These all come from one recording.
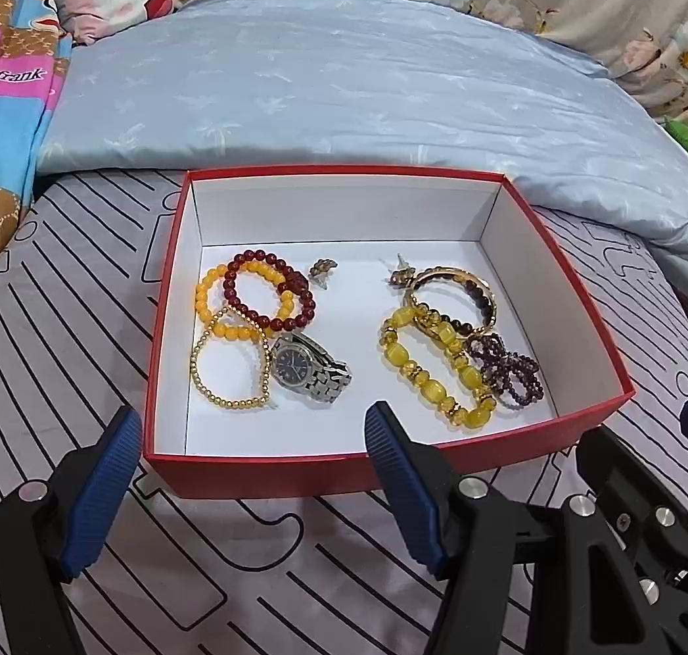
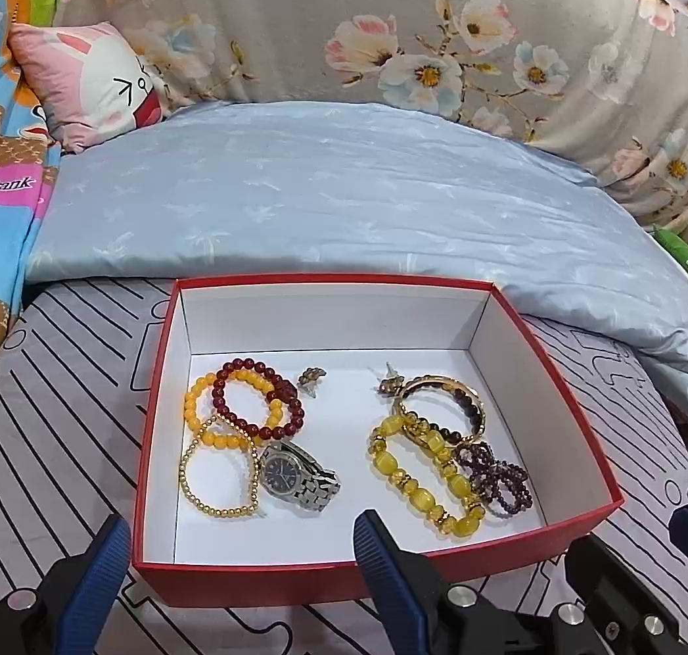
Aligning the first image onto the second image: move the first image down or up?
down

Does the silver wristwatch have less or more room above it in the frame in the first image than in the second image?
less

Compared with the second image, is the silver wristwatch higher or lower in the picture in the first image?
higher

